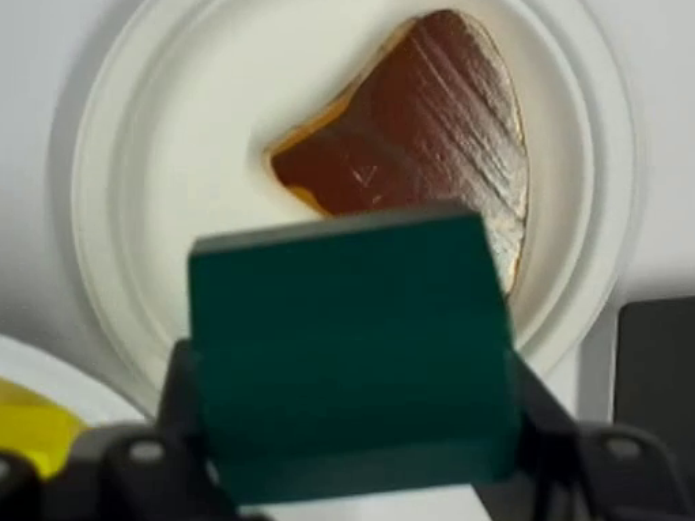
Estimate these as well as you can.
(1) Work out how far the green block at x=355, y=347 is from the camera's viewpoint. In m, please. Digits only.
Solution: 0.139
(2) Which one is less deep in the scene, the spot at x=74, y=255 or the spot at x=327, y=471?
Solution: spot at x=327, y=471
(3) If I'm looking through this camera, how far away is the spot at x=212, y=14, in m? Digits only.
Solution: 0.260
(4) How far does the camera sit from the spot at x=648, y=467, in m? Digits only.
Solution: 0.131
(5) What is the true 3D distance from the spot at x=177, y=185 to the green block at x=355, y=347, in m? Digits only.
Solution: 0.146
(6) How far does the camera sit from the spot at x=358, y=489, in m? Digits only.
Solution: 0.147
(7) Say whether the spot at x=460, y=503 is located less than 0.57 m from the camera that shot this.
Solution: yes
